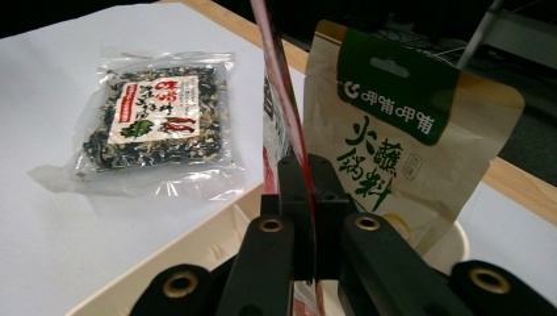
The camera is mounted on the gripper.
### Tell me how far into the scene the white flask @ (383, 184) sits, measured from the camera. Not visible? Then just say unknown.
unknown

### does the camera sit more than 110 millimetres from the tan packet @ (400, 125)
Reply YES or NO. Not visible? Then just say unknown.
YES

